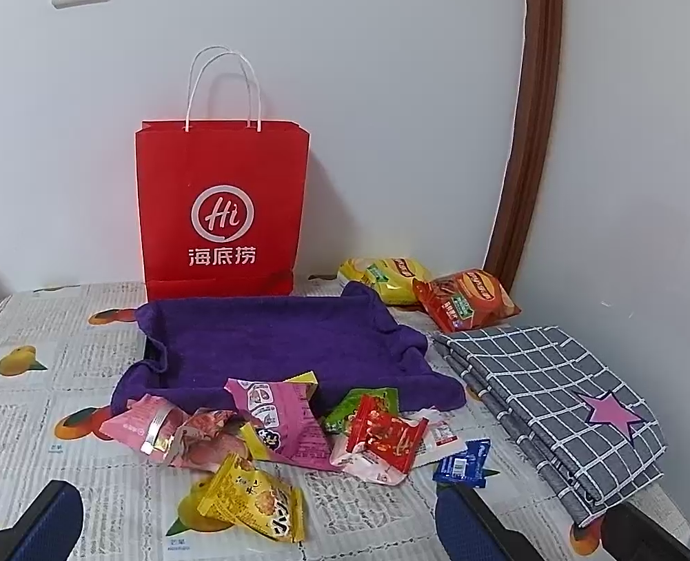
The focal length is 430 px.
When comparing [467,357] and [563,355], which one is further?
[563,355]

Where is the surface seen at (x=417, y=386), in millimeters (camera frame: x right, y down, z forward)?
(84, 116, 466)

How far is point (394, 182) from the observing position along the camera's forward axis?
2.532 ft

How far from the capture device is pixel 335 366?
523mm

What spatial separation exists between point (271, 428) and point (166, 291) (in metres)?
0.338

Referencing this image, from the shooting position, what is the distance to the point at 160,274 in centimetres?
57.2

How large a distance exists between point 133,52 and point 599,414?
0.823 meters

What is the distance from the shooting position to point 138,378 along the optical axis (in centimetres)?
38.9

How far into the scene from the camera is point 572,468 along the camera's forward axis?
0.377 meters

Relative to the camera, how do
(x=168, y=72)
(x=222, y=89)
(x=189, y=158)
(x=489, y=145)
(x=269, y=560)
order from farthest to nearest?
(x=489, y=145), (x=222, y=89), (x=168, y=72), (x=189, y=158), (x=269, y=560)

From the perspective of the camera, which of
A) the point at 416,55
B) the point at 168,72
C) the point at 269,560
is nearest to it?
the point at 269,560

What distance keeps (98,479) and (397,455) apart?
0.281m

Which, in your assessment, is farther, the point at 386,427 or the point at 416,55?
the point at 416,55

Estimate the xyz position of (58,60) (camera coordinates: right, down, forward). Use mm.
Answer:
(-395, -362, 469)

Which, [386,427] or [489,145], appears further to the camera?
[489,145]

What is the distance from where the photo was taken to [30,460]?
0.966ft

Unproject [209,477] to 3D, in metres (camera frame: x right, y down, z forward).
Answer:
(-0.119, 0.175, 0.335)

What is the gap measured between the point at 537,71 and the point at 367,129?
392mm

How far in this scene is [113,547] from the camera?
241 mm

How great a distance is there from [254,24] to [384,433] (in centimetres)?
59.4

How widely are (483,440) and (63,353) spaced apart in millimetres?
527

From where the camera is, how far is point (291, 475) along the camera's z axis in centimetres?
35.7

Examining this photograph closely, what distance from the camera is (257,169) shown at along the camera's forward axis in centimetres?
54.7
